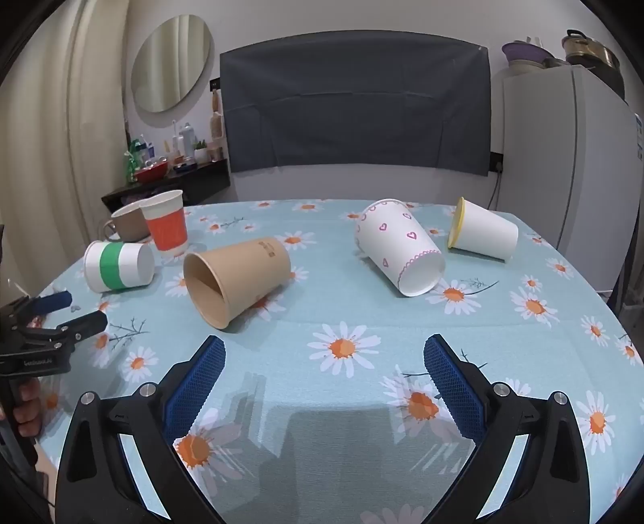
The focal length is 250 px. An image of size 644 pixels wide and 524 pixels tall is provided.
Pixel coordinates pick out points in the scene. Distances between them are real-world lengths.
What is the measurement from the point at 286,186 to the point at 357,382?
3.313ft

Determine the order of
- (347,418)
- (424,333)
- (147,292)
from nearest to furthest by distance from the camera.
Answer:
(347,418)
(424,333)
(147,292)

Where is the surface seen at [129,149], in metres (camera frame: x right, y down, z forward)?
(-1.083, -0.670, 0.957)

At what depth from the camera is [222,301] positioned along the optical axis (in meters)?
0.233

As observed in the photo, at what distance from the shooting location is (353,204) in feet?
1.620

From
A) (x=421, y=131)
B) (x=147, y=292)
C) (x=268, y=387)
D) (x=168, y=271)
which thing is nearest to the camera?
(x=268, y=387)

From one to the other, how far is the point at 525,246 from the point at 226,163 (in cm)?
116.9

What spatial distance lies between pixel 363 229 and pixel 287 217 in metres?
0.214

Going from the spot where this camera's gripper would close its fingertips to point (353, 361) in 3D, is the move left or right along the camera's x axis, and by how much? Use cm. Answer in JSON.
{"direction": "right", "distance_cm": 2.3}

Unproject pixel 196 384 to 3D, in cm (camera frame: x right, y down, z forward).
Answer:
(-4.6, 4.3, 7.6)

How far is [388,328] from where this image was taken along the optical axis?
201 millimetres

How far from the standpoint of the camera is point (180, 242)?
1.112 ft

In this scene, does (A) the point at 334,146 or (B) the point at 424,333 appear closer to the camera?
(B) the point at 424,333

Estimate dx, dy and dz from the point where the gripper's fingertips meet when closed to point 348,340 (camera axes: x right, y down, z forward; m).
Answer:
(0.021, 0.021, 0.063)

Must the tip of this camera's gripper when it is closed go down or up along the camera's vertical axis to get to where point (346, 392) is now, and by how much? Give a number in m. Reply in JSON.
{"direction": "down", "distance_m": 0.047}

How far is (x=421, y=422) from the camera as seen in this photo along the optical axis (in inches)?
4.94

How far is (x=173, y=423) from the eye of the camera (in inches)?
2.19

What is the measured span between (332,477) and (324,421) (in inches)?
1.54

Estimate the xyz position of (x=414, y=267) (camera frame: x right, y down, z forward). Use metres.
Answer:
(0.083, -0.001, 0.210)

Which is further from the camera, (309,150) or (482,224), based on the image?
(309,150)

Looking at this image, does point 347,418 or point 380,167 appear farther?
point 380,167

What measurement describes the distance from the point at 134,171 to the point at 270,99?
828mm

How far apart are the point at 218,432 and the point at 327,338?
0.369ft

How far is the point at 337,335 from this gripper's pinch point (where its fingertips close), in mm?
72

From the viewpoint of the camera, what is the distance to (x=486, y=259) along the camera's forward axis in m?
0.289

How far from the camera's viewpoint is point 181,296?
0.249 metres

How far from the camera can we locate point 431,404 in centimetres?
13.5
